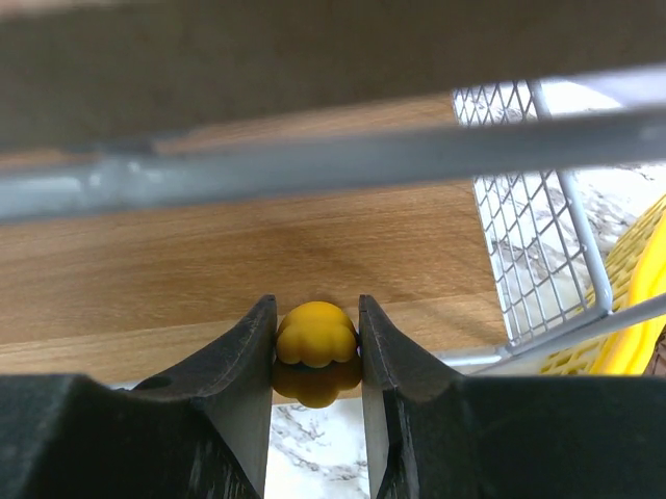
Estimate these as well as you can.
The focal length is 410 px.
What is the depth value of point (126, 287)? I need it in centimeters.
19.3 cm.
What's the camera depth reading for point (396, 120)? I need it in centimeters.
20.8 cm.
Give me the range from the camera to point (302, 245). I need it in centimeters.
19.0 cm.
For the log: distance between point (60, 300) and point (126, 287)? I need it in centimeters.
3.3 cm.
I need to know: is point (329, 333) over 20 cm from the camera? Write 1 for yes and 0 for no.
0
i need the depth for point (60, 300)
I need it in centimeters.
19.4 cm.
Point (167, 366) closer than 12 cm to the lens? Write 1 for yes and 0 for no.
0
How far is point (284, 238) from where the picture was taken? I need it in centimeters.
19.2 cm.
